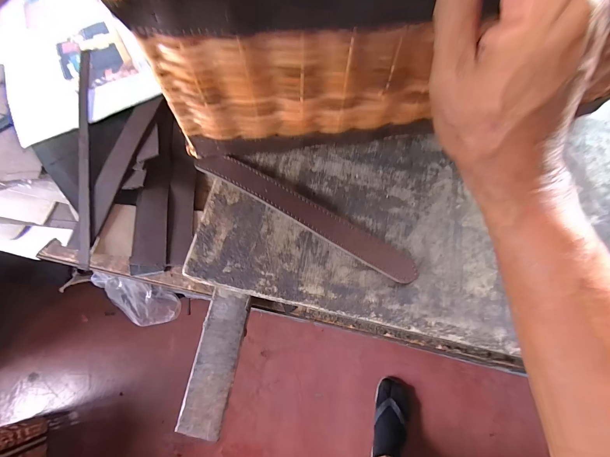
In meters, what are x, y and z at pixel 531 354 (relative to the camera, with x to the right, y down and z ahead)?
(0.128, 0.072, 0.165)

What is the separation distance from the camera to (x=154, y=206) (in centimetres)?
29.7

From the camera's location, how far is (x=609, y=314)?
0.466 ft

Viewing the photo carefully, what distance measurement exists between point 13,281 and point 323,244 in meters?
1.337

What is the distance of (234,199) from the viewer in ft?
0.908

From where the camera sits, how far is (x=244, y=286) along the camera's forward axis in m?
0.250

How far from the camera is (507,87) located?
124 millimetres

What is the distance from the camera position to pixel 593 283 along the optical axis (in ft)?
0.468

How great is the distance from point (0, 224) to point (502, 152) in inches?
17.97

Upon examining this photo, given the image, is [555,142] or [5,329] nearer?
[555,142]

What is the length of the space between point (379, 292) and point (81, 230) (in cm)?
29.0

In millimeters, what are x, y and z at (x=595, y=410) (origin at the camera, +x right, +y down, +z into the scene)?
(143, 90, 144)

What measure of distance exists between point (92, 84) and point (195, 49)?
0.239 meters

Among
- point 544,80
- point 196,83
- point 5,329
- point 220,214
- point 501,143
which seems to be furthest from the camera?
point 5,329

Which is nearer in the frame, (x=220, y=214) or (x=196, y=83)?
(x=196, y=83)

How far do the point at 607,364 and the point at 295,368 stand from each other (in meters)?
0.924

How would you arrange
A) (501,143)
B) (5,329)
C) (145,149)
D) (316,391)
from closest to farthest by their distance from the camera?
(501,143), (145,149), (316,391), (5,329)

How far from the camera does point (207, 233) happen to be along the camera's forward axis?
26.4 centimetres

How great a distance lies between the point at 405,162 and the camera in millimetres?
291

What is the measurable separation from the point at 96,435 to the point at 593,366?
1.365 meters

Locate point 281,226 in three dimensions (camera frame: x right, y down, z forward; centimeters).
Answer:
(-2.2, -0.2, 26.7)

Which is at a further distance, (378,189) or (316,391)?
(316,391)

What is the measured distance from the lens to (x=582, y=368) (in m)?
0.145
